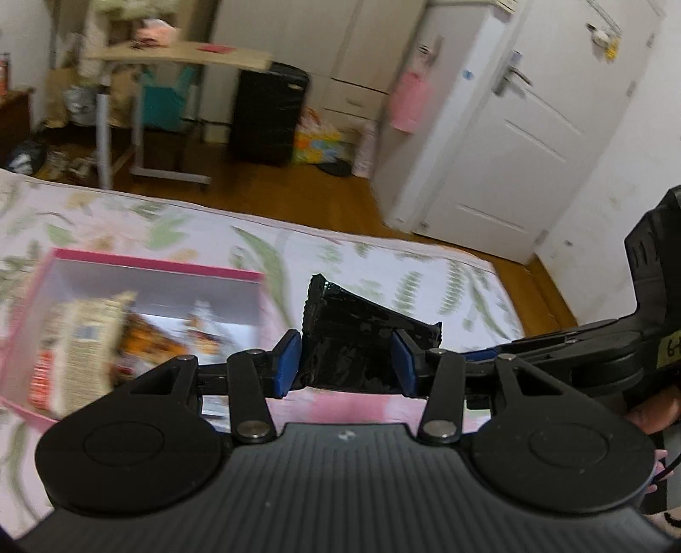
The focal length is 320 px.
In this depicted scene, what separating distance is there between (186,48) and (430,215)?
1.289 m

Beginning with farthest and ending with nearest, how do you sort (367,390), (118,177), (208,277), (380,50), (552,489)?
1. (380,50)
2. (118,177)
3. (208,277)
4. (367,390)
5. (552,489)

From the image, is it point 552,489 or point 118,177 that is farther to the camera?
point 118,177

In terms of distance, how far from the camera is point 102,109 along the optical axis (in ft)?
2.279

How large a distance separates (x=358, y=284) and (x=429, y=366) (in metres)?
0.434

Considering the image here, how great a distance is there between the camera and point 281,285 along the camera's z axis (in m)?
0.486

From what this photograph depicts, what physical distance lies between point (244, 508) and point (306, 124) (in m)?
1.827

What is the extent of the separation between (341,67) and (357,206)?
791mm

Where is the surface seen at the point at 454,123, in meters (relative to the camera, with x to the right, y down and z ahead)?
(0.467, -0.586, 1.194)

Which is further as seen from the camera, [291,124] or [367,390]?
[291,124]

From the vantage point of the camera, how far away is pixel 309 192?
1.574 meters

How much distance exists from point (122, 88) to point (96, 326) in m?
1.380

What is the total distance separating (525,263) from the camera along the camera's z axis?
5.857ft

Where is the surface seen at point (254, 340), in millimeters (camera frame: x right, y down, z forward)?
(-118, 103, 399)

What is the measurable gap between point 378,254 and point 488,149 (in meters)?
1.003

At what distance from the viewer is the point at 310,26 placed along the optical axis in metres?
1.303

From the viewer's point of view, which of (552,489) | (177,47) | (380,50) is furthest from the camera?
(380,50)

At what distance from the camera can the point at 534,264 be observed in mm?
1730

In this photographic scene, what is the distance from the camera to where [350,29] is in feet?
4.438

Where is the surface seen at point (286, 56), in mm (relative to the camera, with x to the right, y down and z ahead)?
(-303, -1090, 1403)

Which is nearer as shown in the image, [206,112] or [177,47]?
[177,47]

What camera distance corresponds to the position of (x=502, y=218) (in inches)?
60.54

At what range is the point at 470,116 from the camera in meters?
1.168
